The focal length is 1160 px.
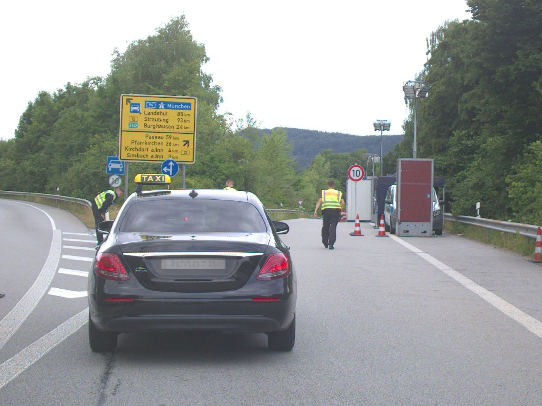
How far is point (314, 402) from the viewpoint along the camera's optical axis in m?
8.16

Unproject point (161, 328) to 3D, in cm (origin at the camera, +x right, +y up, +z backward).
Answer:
(-87, -99, -930)

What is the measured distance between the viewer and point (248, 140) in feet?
203

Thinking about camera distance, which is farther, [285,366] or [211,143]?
[211,143]

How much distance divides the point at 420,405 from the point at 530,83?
35.7m

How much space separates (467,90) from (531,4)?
18402mm

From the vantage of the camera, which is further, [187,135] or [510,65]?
[187,135]

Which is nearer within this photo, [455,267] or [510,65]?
[455,267]

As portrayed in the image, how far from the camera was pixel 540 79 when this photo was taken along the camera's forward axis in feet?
130

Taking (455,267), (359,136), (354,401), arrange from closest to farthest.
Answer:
1. (354,401)
2. (455,267)
3. (359,136)

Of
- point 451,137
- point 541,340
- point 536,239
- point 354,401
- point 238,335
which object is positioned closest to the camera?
point 354,401

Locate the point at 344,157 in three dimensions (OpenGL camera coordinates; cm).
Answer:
(257, 158, -4062)

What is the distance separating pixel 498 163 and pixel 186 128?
14.0m

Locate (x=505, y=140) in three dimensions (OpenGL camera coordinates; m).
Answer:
(10.42, 2.75, -51.49)

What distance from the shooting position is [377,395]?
856 cm

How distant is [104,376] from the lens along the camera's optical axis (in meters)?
9.26

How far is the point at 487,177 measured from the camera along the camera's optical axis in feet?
150

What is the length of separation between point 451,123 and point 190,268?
168 feet

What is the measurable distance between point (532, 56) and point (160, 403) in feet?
110

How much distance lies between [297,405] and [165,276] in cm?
181

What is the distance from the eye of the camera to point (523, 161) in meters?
40.3

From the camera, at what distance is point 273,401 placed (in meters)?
8.22

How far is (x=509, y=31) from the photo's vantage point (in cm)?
4048
